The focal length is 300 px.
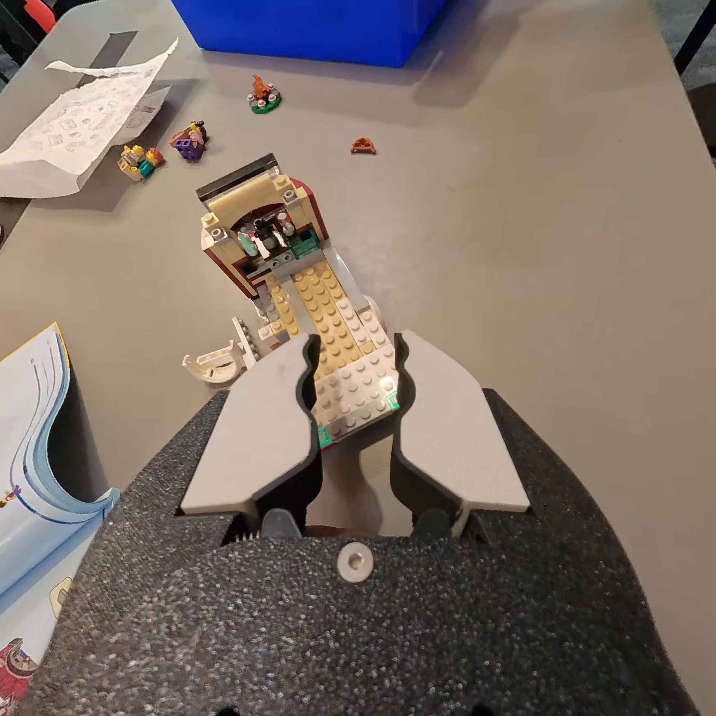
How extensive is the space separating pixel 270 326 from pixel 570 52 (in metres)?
0.328

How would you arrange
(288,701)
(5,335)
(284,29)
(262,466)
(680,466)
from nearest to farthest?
(288,701), (262,466), (680,466), (5,335), (284,29)

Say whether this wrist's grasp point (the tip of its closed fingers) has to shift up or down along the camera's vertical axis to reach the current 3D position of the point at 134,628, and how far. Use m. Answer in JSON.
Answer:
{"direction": "down", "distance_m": 0.048}

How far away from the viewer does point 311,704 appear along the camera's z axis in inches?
1.44

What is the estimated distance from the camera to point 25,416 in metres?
0.189

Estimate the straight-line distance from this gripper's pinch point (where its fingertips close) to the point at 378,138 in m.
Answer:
0.201

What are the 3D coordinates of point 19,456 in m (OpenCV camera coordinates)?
(-0.171, 0.050, 0.152)

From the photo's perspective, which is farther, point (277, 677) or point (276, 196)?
point (276, 196)

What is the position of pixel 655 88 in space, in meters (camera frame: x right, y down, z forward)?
(0.213, -0.193, 0.215)

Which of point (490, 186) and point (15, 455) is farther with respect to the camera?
point (490, 186)

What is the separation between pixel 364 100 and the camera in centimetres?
27.0

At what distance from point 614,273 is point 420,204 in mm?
128

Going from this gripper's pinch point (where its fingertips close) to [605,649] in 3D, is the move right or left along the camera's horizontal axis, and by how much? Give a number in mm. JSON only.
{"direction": "right", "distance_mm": 34}

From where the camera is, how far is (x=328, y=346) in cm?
16.4

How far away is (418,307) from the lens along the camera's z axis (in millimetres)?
187

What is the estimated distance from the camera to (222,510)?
0.062 metres

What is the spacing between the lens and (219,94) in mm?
315

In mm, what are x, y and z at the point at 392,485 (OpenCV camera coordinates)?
(9, 33, 78)

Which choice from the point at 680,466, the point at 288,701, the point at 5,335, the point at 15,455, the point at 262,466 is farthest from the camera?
the point at 5,335

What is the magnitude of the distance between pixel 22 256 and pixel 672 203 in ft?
1.666

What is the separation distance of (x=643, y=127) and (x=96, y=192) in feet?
1.501

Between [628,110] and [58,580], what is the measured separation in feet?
1.500

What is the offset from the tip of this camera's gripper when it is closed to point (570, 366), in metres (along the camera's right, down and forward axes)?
(0.113, 0.014, 0.015)

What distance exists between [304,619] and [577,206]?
0.250m

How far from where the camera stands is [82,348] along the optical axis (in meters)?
0.224

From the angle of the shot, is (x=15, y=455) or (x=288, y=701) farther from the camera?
(x=15, y=455)

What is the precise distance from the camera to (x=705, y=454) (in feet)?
0.445
